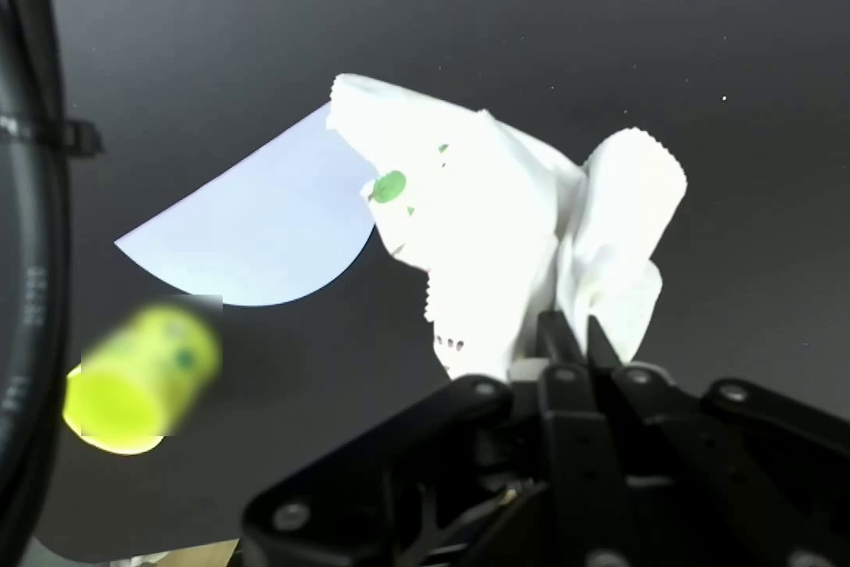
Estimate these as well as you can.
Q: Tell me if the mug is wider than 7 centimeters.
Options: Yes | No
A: Yes
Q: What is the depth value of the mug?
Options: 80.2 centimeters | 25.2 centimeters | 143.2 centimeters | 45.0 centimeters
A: 45.0 centimeters
